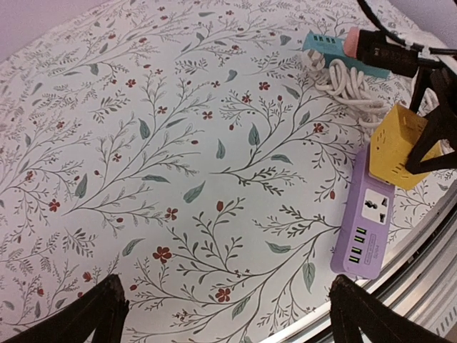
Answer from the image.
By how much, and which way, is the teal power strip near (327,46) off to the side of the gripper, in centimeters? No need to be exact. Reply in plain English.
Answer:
Looks like 16 cm right.
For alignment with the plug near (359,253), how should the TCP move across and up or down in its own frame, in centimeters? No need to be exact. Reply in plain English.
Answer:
Move 14 cm right and 8 cm down.
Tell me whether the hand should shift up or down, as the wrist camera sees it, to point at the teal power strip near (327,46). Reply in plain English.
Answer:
That's a move up.
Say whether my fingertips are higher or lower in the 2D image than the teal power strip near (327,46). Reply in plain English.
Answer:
In the 2D image, the fingertips appear lower than the teal power strip near (327,46).
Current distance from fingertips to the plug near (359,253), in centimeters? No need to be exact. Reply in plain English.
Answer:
About 19 cm.
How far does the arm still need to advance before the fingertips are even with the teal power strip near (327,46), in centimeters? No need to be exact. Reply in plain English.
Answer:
Looks like 31 cm.
